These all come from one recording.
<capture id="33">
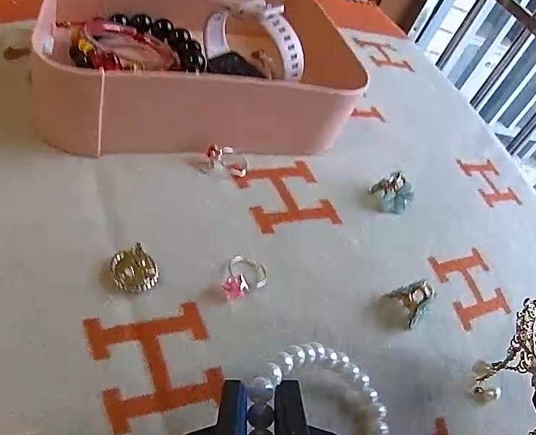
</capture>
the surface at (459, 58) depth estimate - 85.1 cm
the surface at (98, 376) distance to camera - 14.3 cm
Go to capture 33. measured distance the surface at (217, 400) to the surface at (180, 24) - 24.8 cm
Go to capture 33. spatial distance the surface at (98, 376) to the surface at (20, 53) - 21.2 cm
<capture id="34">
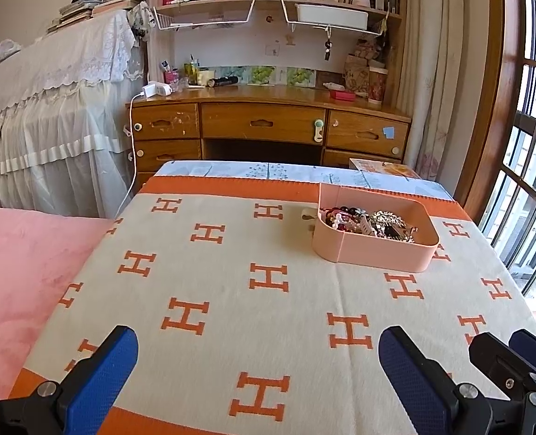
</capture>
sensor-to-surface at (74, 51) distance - 98.7 cm
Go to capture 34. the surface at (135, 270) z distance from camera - 33.2 cm
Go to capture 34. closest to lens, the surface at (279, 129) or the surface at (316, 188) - the surface at (316, 188)
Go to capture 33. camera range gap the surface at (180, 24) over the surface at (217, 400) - 13.9 cm
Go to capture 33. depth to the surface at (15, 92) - 21.7 cm
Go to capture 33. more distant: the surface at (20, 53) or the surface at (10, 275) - the surface at (20, 53)
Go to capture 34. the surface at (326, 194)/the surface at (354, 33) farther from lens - the surface at (354, 33)
